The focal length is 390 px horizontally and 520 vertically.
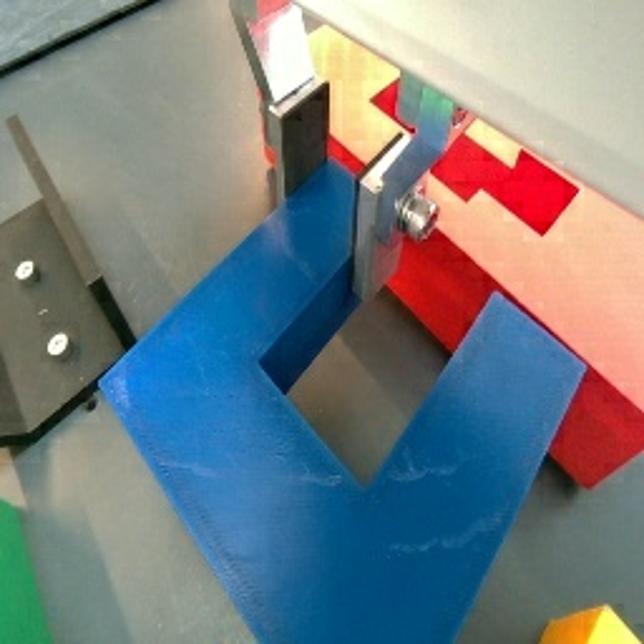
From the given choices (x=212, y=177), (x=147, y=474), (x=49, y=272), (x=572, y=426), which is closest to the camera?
(x=572, y=426)

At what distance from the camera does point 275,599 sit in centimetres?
9.1

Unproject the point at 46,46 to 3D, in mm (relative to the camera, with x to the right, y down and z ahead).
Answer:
(-232, -179, 337)

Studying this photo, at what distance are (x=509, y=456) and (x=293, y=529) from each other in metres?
0.059

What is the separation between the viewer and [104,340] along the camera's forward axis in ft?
0.673

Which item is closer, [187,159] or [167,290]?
[167,290]

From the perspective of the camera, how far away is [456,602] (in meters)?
0.089

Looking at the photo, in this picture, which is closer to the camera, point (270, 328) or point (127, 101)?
point (270, 328)

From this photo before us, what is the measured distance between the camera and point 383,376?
0.656ft

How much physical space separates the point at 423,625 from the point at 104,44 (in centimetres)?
41.0

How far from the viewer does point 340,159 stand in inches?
7.88

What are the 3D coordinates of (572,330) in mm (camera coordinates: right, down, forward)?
(96, 3, 146)

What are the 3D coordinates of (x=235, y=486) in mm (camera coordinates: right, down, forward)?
(-21, 32, 102)

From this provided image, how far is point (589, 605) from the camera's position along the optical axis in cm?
15.5

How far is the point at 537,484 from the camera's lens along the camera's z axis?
17.5 cm

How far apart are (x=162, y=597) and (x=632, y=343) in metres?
0.196

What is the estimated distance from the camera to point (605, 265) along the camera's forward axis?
0.159 m

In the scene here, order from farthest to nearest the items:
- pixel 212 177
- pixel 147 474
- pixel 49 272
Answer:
1. pixel 212 177
2. pixel 49 272
3. pixel 147 474

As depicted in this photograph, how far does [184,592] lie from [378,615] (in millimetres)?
103

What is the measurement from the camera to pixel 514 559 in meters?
0.162

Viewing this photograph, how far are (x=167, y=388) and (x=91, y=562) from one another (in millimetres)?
96

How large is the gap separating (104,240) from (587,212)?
263 millimetres

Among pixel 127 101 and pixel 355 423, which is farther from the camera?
pixel 127 101
